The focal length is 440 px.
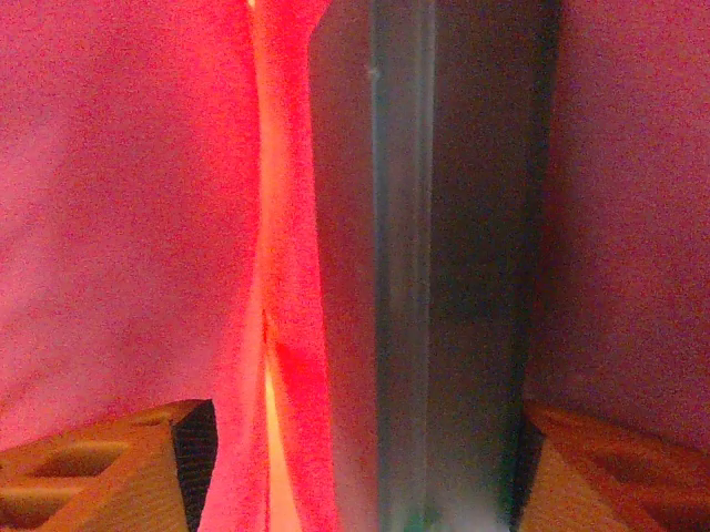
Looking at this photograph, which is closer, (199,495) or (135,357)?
(199,495)

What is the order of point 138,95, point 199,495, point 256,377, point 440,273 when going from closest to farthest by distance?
1. point 440,273
2. point 199,495
3. point 138,95
4. point 256,377

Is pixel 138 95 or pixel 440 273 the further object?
pixel 138 95

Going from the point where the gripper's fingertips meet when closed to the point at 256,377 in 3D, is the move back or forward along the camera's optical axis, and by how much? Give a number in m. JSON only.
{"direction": "forward", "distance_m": 0.042}

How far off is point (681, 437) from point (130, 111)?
0.14 m

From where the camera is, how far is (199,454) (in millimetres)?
90

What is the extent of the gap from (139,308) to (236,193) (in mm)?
43

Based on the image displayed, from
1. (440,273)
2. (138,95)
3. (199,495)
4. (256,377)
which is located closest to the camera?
(440,273)

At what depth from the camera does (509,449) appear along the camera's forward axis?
75 millimetres

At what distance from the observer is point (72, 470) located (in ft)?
0.24

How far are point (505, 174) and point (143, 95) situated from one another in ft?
0.32

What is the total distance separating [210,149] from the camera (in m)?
0.12

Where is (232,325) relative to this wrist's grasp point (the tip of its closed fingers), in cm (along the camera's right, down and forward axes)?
(-3.7, -1.5, 3.7)

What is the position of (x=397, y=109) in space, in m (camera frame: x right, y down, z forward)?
(0.006, -0.020, 0.057)

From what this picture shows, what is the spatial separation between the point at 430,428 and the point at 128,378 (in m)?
0.09

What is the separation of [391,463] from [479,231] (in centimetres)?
4.1

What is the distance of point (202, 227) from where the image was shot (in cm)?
12.4

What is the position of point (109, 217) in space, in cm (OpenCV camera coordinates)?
(-6.6, -1.2, 11.7)

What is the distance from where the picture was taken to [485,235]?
6.3 centimetres

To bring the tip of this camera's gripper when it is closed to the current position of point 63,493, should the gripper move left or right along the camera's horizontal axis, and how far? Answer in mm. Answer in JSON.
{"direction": "left", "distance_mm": 40}

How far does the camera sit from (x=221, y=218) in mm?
126

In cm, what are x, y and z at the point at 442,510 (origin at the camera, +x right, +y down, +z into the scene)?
(1.5, 4.2, 7.3)

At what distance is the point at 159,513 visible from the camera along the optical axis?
0.238 feet

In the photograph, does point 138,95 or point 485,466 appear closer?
point 485,466

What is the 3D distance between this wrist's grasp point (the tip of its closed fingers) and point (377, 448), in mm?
21

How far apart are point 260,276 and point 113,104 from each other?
0.196 feet

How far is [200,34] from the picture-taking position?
115 mm
